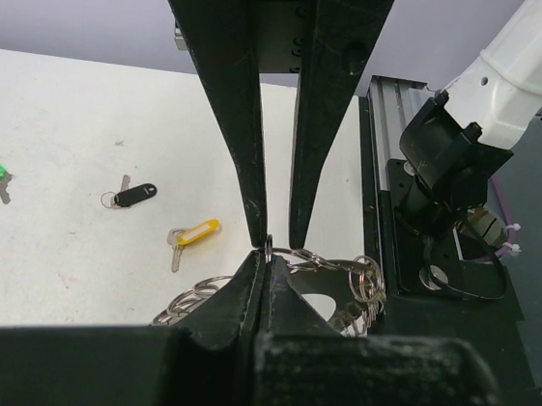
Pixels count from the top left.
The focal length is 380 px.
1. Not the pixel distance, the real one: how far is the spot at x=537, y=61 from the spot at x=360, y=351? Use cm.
Approx. 32.3 cm.
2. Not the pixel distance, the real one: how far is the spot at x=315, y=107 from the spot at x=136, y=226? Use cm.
Approx. 34.2 cm.
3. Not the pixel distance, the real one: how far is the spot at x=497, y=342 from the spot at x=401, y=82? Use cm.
Approx. 44.7 cm.
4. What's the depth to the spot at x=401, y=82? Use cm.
Approx. 64.3 cm.
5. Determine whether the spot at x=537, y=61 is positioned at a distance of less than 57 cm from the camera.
Yes.
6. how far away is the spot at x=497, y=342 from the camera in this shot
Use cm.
Approx. 35.1 cm.
